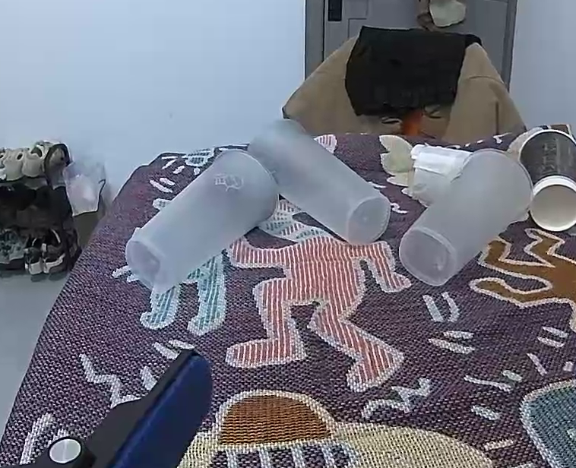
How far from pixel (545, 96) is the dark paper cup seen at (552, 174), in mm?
1414
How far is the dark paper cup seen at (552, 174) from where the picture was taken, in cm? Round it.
45
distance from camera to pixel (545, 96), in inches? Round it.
62
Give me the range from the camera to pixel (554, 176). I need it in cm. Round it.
44
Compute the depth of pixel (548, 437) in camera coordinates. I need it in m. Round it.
0.24
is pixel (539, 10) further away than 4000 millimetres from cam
no
